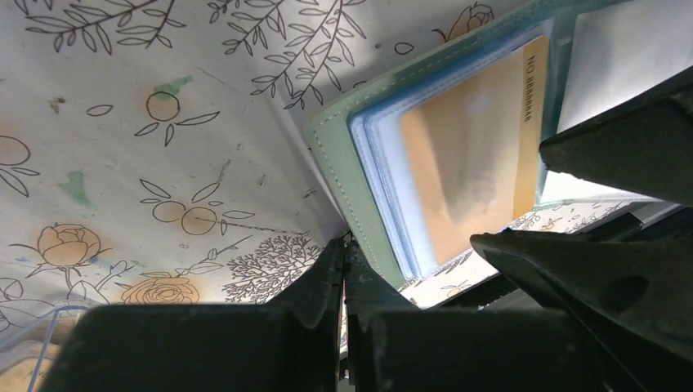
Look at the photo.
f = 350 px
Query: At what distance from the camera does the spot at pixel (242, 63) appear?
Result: 92 millimeters
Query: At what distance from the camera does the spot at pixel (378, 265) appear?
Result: 150 millimeters
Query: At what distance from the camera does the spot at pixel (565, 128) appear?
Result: 139 millimeters
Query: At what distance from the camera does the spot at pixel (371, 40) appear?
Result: 99 millimeters
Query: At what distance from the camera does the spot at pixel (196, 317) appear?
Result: 33 millimeters
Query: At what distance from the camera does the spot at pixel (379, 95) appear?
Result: 105 millimeters
